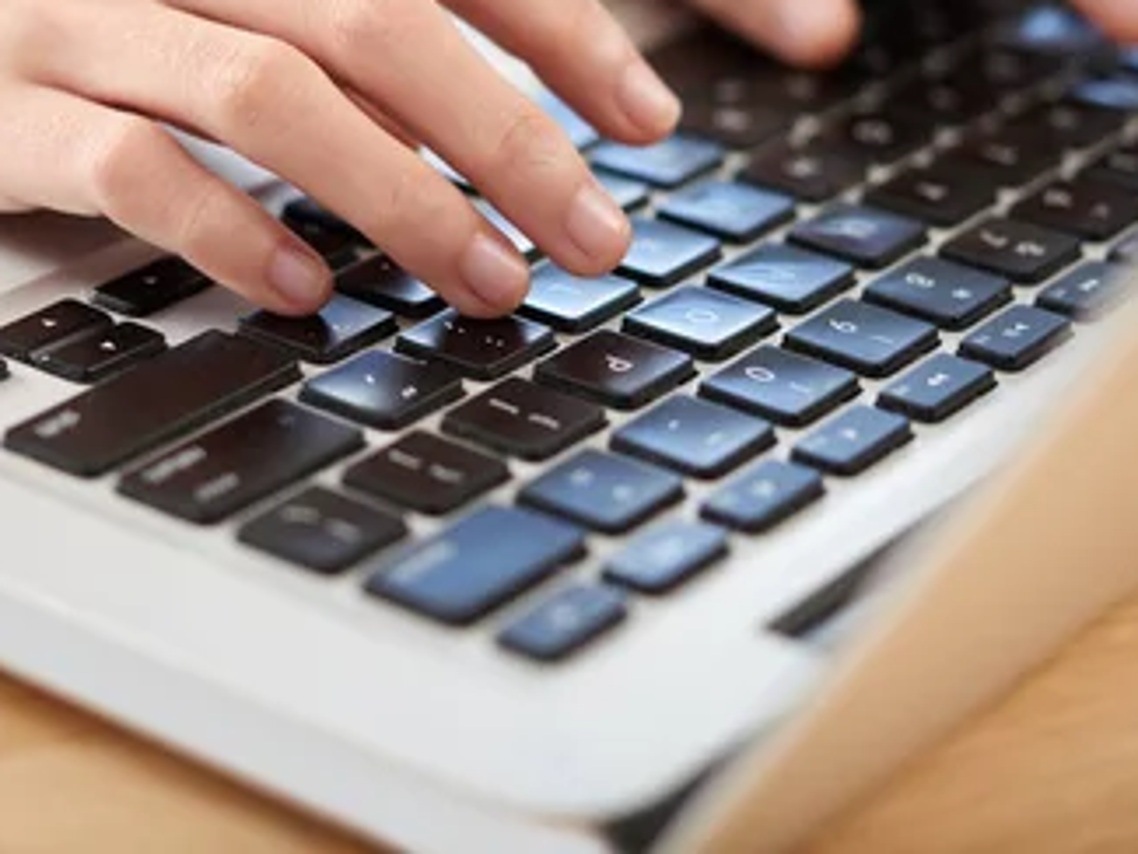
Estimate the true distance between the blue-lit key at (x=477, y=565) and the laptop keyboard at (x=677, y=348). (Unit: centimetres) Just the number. 7.0
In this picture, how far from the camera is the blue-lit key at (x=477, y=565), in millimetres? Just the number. 462
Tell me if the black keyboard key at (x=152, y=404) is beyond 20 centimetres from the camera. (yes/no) yes
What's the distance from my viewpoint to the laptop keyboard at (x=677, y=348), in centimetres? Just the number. 52.3
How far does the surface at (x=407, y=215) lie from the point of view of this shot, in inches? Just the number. 21.0
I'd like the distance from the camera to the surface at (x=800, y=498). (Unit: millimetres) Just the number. 480
